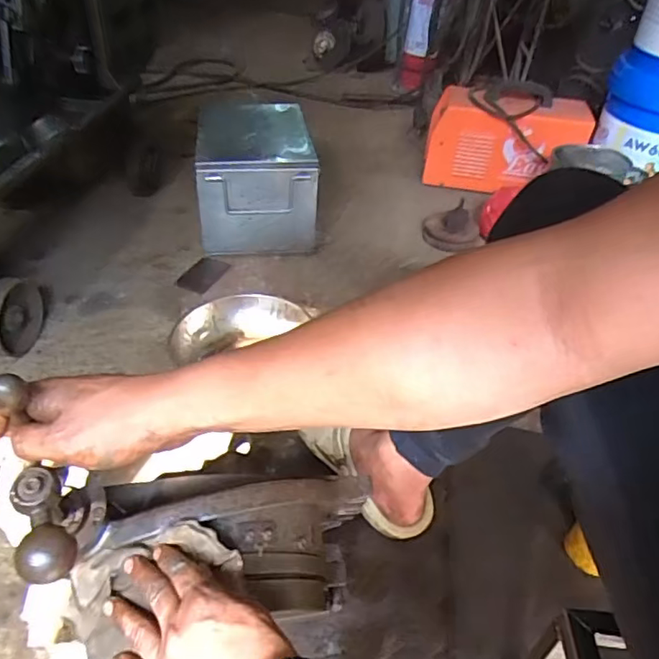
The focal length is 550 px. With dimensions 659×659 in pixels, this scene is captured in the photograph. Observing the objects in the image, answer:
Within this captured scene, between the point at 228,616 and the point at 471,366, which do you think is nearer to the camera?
the point at 471,366

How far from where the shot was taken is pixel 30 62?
1246mm

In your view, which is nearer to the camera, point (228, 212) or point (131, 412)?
point (131, 412)

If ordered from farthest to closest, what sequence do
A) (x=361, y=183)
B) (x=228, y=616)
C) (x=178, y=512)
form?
(x=361, y=183) > (x=178, y=512) > (x=228, y=616)

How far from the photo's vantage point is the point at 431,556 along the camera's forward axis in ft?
2.34

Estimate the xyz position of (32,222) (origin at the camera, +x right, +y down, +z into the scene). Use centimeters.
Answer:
(-73.2, -26.4, 132.9)

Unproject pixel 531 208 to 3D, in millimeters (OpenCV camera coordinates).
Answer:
(177, -107, 482)

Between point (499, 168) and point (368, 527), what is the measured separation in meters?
1.13

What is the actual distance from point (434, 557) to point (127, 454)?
20.13 inches

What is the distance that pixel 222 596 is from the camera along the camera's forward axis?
0.36m

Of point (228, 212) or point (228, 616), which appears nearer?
point (228, 616)

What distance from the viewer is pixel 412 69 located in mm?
2400

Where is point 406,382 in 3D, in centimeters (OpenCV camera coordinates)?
(3.9, 2.7, 28.3)

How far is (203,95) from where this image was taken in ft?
8.38

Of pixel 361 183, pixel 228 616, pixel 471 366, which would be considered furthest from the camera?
pixel 361 183

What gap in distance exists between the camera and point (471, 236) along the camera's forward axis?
1.31m

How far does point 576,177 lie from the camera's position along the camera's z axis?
0.45 metres

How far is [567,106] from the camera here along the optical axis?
147.4 cm

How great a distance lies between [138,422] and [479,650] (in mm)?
519

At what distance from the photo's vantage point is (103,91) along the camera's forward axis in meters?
1.38

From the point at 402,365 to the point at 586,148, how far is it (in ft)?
4.25

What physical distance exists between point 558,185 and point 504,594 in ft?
1.65

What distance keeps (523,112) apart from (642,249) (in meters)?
1.40
